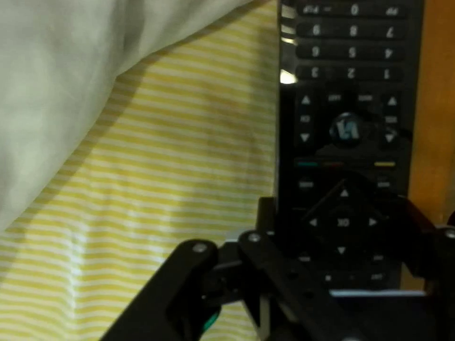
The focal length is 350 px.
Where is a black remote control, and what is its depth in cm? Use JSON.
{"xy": [349, 39], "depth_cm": 13.6}
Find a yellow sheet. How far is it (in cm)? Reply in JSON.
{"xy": [161, 181], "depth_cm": 25.7}
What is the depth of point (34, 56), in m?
0.153
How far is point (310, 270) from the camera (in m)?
0.150
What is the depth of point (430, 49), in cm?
17.4
